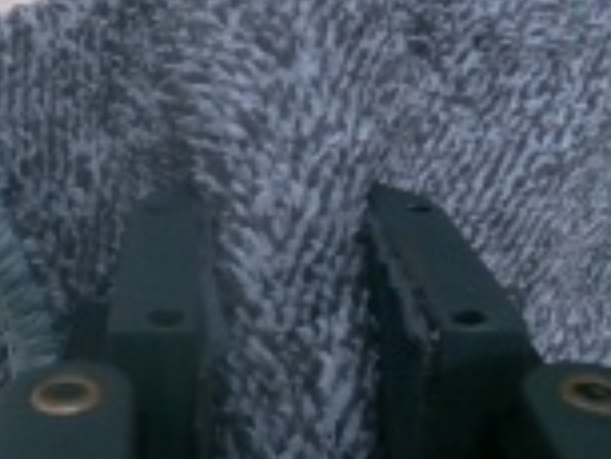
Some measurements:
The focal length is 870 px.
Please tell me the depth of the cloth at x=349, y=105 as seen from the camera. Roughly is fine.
Roughly 0.09 metres from the viewpoint.
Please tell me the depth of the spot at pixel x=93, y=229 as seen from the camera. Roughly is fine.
Roughly 0.09 metres from the viewpoint.
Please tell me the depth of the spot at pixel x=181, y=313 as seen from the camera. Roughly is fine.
Roughly 0.07 metres from the viewpoint.
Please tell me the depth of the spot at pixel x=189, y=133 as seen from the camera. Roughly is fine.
Roughly 0.08 metres from the viewpoint.
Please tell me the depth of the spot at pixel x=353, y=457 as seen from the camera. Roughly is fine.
Roughly 0.08 metres from the viewpoint.
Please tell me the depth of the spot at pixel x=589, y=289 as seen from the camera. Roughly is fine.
Roughly 0.10 metres from the viewpoint.
